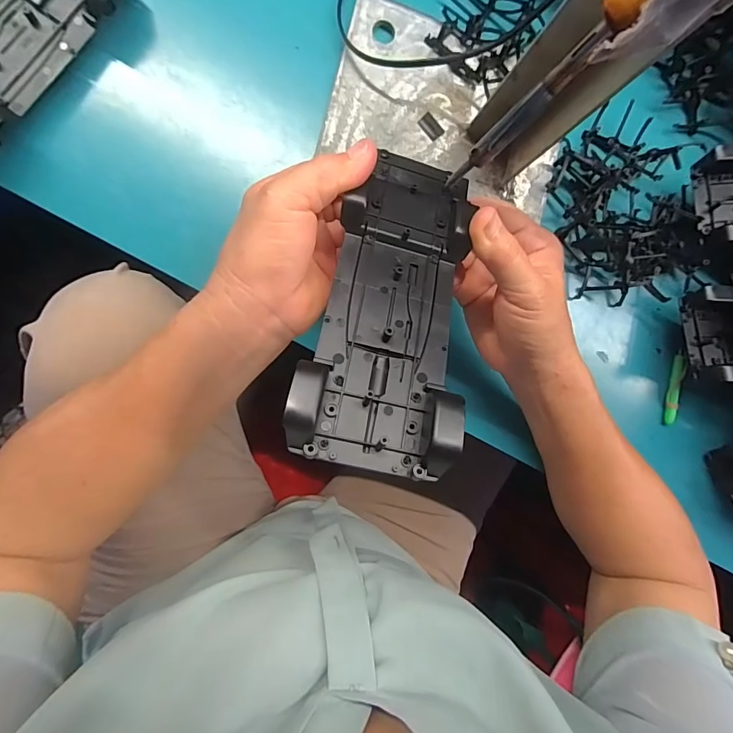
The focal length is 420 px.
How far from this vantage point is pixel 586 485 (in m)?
0.317

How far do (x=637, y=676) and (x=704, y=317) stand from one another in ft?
0.929

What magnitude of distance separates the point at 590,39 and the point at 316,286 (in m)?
0.171

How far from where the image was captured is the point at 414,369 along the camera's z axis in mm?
221

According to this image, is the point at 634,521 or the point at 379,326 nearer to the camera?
the point at 379,326

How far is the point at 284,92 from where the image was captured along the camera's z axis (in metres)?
0.332

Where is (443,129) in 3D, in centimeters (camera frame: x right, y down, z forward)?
(6.3, -19.4, 34.7)

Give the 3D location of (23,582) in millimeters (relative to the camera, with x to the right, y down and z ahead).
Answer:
(-189, 119, 234)

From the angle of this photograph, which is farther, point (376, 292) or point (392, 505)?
point (392, 505)

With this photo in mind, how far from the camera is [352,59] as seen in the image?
1.099 ft

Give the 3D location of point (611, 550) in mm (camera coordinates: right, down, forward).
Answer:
(185, 139, 320)

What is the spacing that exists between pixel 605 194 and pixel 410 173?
19.7 cm

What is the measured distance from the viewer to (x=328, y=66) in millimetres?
334

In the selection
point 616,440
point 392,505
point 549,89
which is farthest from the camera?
point 392,505

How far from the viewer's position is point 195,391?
23.8 cm

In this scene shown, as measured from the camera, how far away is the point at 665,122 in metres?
0.382

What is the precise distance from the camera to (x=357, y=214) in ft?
0.804

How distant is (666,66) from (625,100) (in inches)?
2.52

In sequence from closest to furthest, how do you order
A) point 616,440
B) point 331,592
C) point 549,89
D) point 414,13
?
1. point 549,89
2. point 331,592
3. point 616,440
4. point 414,13

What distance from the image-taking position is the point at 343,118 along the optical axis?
13.15 inches

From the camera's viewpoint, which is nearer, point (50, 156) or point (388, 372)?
point (388, 372)

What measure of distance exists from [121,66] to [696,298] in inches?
19.25

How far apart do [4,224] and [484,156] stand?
0.958 m
